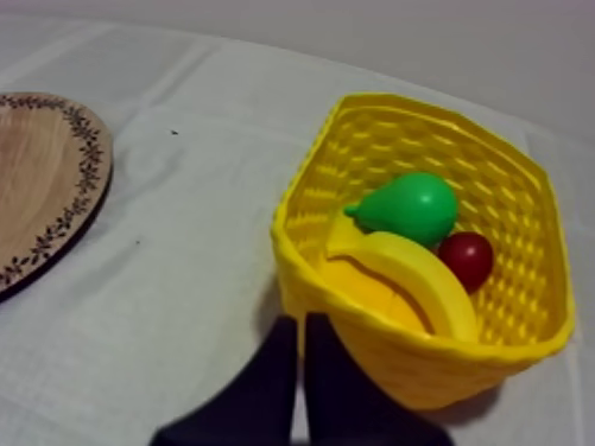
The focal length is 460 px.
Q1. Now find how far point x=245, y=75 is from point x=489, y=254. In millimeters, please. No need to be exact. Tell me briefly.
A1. In the real scene, point x=489, y=254 and point x=245, y=75 are separated by 362 mm, point to point.

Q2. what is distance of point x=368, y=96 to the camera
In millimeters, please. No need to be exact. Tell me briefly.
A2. The range from the camera to point x=368, y=96 is 330 mm.

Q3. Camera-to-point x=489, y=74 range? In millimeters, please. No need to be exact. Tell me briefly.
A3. Point x=489, y=74 lies at roughly 574 mm from the camera.

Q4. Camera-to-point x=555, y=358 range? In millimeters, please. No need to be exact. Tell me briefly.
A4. From the lens, point x=555, y=358 is about 316 mm away.

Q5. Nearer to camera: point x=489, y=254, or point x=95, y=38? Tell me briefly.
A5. Between point x=95, y=38 and point x=489, y=254, the nearer to the camera turns out to be point x=489, y=254.

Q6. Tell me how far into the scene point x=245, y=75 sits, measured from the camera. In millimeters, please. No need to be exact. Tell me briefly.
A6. In camera coordinates, point x=245, y=75 has a depth of 542 mm.

